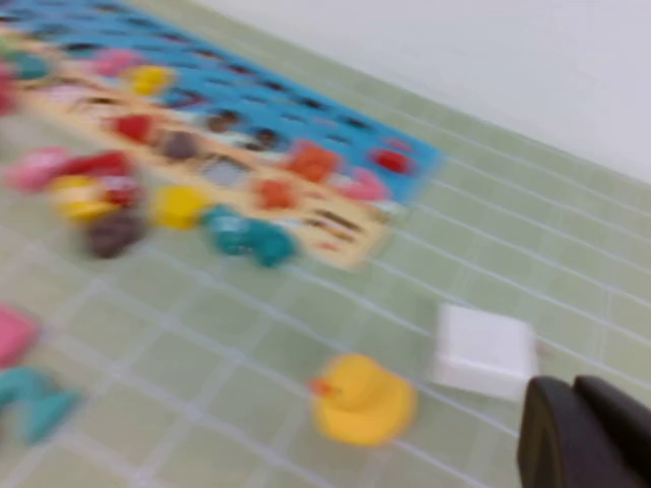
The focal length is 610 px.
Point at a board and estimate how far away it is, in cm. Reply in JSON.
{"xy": [409, 159], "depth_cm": 48.6}
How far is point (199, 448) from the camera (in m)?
0.30
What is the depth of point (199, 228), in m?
0.40
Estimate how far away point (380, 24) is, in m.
0.55
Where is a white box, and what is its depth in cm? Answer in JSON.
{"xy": [485, 351], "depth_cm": 33.8}
